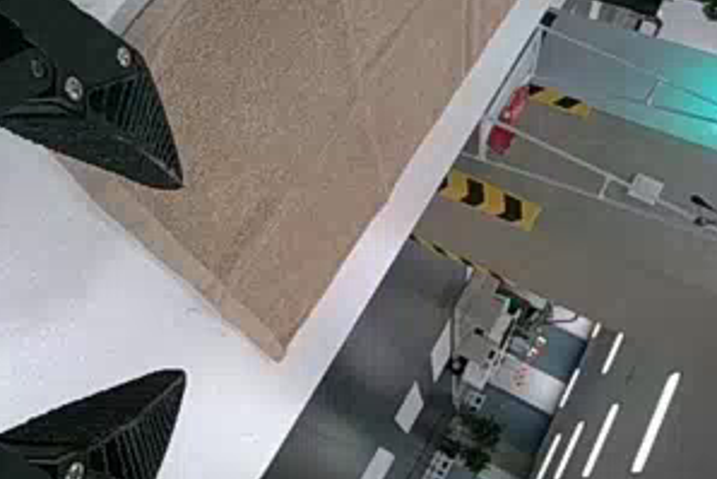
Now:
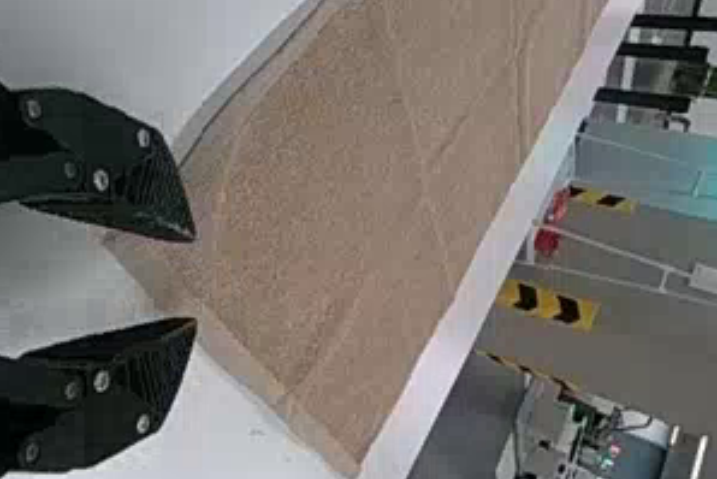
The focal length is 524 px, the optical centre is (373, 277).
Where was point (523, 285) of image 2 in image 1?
[472, 180]
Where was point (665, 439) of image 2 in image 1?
[587, 332]
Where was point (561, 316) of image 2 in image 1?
[505, 214]
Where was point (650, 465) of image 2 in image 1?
[571, 355]
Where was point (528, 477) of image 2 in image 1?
[460, 360]
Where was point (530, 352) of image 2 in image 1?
[473, 247]
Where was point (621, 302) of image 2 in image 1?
[562, 205]
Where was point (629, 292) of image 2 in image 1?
[570, 196]
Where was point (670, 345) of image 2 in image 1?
[599, 249]
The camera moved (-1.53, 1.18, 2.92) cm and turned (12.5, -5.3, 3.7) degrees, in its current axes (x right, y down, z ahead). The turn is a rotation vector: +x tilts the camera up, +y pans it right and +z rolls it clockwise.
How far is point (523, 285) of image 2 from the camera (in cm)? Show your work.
Match in image 1: (472, 180)
Lens distortion: small
With the camera's turn undone = (472, 180) rotated by (-12.5, 5.3, -3.7) degrees = (518, 287)
Parallax in x = 518 - 523 = -5 px, too small to triangulate
Depth ≈ 238.2 cm
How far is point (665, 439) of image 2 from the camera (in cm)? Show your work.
Match in image 1: (587, 332)
Lens distortion: small
With the camera's turn undone = (587, 332) rotated by (-12.5, 5.3, -3.7) degrees = (665, 440)
Parallax in y = 440 - 439 = 1 px, too small to triangulate
Depth ≈ 1232.8 cm
